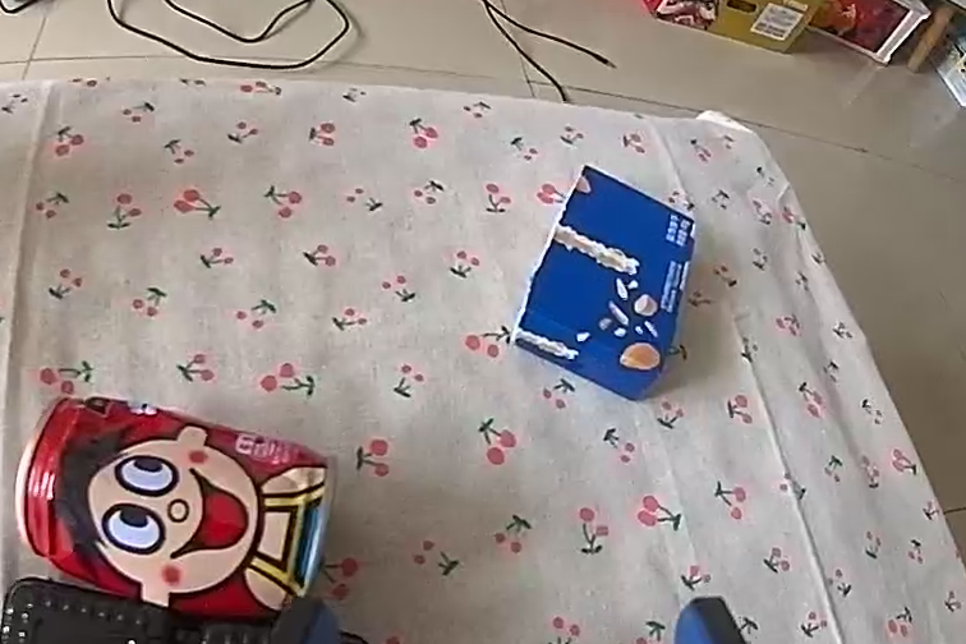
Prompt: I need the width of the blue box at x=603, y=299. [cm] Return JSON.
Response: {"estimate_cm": 5.9}

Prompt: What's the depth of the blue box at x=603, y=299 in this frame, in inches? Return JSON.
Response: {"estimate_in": 11.8}

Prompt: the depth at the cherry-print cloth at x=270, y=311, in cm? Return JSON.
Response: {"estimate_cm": 27.7}

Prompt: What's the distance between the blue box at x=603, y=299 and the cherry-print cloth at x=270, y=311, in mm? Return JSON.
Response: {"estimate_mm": 126}

